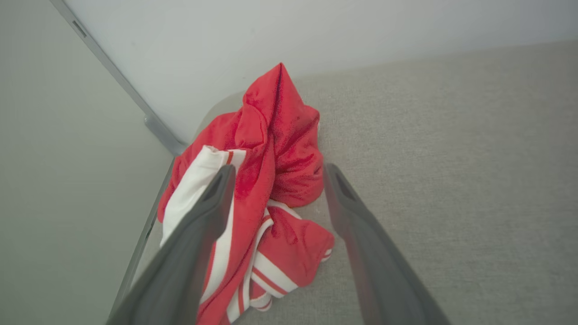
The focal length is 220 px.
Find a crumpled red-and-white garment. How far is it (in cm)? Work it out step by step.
Pixel: (289, 135)
Endpoints: (219, 115), (285, 295)
Size in pixels = sqrt((285 - 219)^2 + (295 - 115)^2) = 192 px
Real size: about 18.5 cm
Depth = focal length * real size / size in pixels = 220 * 18.5 / 192 = 21.2 cm
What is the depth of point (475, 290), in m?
0.15
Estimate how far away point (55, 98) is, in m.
0.44
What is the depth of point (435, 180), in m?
0.20
